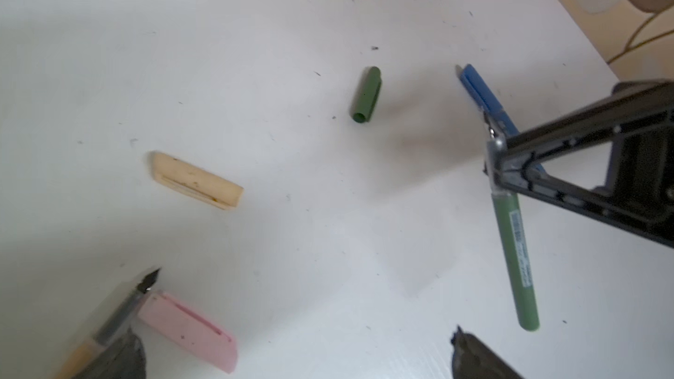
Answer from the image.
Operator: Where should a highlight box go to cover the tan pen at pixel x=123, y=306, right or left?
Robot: left
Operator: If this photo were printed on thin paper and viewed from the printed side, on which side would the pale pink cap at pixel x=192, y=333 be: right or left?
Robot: left
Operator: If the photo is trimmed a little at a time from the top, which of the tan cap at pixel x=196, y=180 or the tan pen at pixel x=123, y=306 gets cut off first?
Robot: the tan cap
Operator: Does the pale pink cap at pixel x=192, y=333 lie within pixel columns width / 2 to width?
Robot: no
